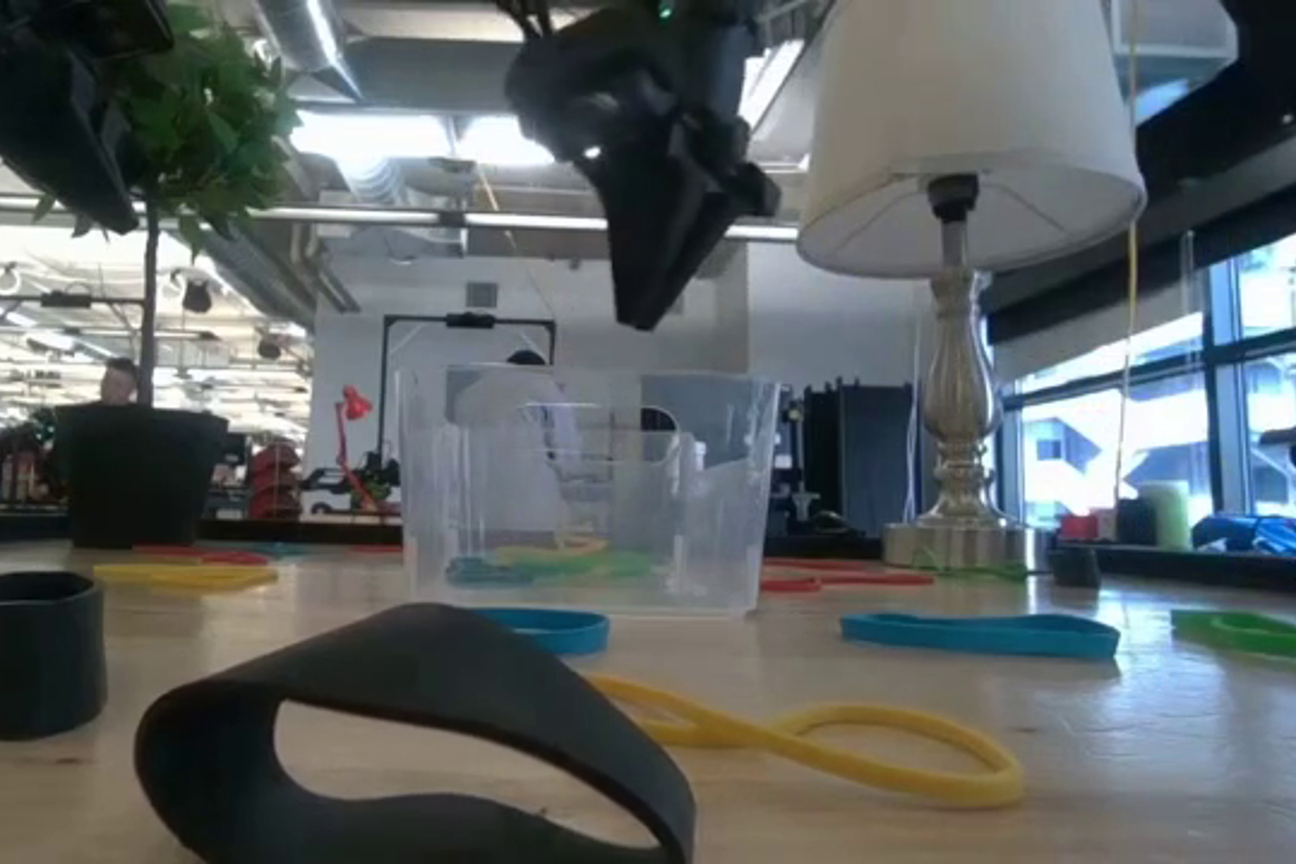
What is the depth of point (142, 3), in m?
0.384
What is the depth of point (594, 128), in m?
0.398
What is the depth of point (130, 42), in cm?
40.4
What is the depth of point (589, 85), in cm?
28.7
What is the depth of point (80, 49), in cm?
39.9
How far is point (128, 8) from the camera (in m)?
0.384
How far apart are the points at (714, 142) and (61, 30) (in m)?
0.323
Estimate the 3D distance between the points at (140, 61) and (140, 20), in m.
0.039
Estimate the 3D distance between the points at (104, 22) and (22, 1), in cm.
3.8
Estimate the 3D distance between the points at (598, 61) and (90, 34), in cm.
27.6
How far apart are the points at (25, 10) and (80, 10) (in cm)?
2.6
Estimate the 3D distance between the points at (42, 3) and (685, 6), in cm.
29.9
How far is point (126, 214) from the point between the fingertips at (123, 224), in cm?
0.6
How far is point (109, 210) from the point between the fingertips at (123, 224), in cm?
0.9
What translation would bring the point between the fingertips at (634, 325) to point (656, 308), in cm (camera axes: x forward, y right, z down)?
0.1, 1.1, -0.8
